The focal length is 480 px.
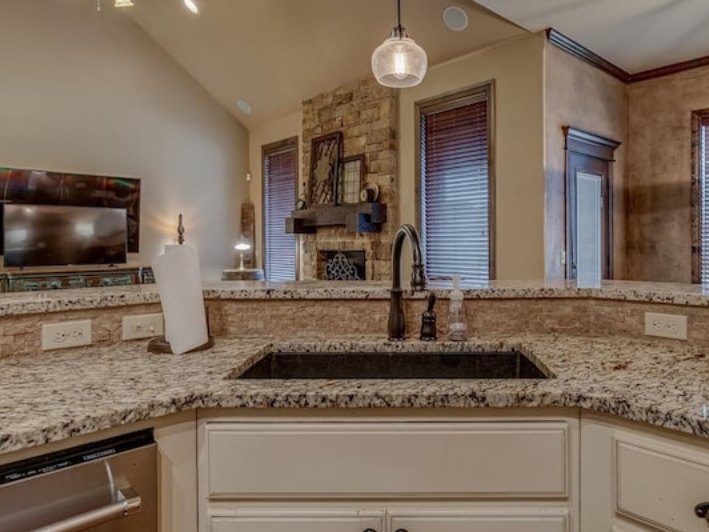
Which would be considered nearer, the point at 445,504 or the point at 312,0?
the point at 445,504

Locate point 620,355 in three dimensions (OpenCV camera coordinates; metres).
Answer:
(0.74, 0.25, 1.30)

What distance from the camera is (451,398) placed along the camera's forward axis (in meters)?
1.02

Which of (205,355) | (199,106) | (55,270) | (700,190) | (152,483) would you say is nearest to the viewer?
(152,483)

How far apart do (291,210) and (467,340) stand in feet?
17.3

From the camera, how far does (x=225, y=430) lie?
3.50 feet

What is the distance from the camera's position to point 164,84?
6458 mm

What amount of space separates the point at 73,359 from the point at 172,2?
17.1 feet

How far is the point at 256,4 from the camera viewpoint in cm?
448

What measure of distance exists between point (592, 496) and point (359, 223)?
3.77 metres

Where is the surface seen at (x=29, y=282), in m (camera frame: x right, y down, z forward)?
(-3.45, 0.16, 5.32)

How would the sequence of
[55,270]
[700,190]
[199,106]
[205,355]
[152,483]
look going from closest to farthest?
[152,483] → [205,355] → [700,190] → [55,270] → [199,106]

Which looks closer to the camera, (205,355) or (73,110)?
(205,355)

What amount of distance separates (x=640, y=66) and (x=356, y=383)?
171 inches

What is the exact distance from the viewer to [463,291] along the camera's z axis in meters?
1.61

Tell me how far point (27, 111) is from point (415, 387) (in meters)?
6.14

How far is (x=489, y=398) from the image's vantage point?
3.33 ft

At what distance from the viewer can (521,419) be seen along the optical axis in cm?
102

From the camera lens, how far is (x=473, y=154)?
3.97 meters

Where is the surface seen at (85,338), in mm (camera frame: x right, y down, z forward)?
(-794, 211, 1476)

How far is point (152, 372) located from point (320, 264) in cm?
432

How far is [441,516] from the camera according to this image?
1047 mm

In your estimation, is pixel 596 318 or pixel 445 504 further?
pixel 596 318
